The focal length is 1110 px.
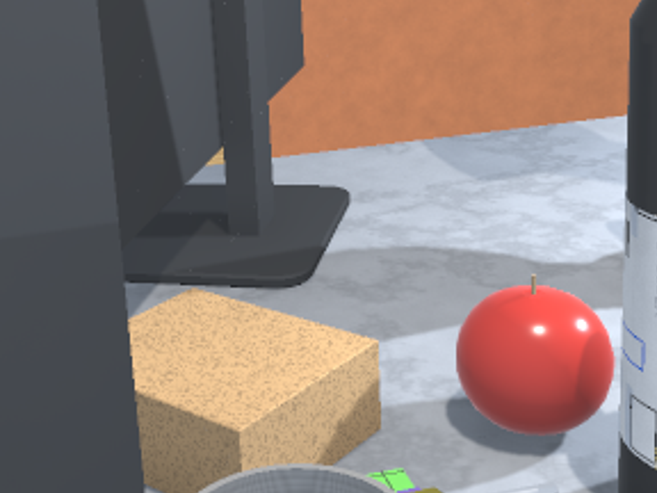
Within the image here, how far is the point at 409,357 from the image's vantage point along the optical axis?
2.325 feet

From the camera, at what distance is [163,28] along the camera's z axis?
2.384ft

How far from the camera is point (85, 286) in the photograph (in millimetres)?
396

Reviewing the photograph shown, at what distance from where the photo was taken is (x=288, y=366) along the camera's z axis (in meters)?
0.58

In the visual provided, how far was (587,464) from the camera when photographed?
59.1 centimetres

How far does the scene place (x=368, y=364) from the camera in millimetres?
604
